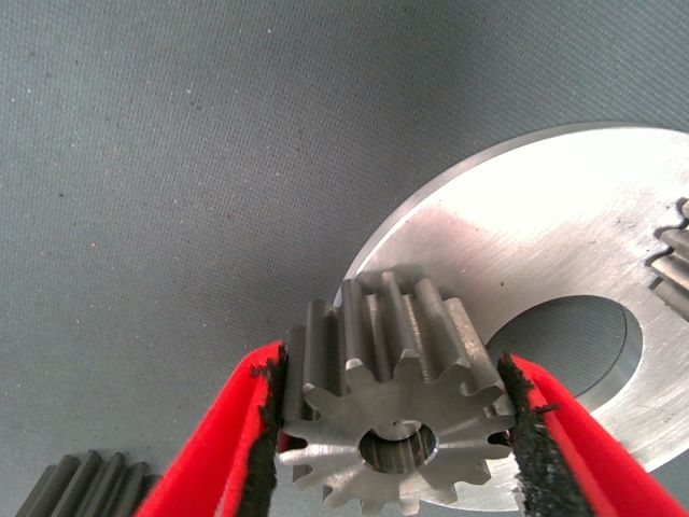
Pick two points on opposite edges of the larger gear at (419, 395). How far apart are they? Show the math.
True size ≈ 4.4 cm
Endpoints: (286, 387), (508, 401)
Size in pixels = sqrt((508 - 286)^2 + (401 - 387)^2) = 222 px
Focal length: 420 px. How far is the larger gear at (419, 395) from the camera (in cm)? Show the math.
Depth = focal length * true size / size in pixels = 420 * 4.4 / 222 = 8.3 cm
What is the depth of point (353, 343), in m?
0.078
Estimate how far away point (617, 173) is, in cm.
9.5
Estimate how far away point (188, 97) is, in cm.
8.9
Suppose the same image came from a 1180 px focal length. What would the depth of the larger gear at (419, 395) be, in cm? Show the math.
Depth = focal length * true size / size in pixels = 1180 * 4.4 / 222 = 23.4 cm
